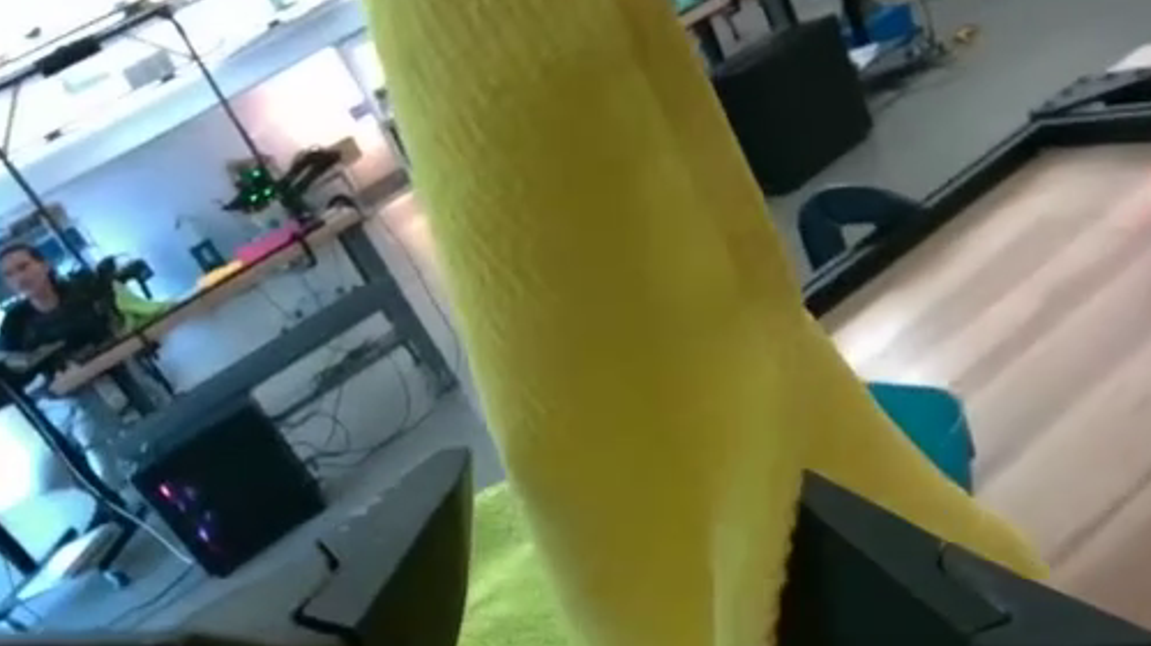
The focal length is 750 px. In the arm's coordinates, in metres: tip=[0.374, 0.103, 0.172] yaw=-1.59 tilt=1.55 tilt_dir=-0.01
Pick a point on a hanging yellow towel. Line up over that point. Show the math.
Hanging yellow towel: at (589, 326)
Where the gripper would land: (616, 485)
Offset right in the image ~ 0.007 m, after correcting for the viewing angle (in raw pixels, the point is left of the landing spot)
Offset up in the image ~ -0.002 m
Image right, in the arm's axes = (cos(yaw), sin(yaw)) = (cos(-1.59), sin(-1.59)) = (-0.019, -1.000)
Image up, in the arm's axes = (-sin(yaw), cos(yaw)) = (1.000, -0.019)
Move = offset right * image right + offset up * image up = 0.007 * (-0.019, -1.000) + (-0.002) * (1.000, -0.019) = (-0.002, -0.007) m
New position = tip + move = (0.374, 0.103) + (-0.002, -0.007) = (0.372, 0.096) m
Length of the move = sqrt((-0.002)**2 + (-0.007)**2) = 0.007 m
Lined up before moving (within 0.02 m)? 0.007 < 0.02, so yes
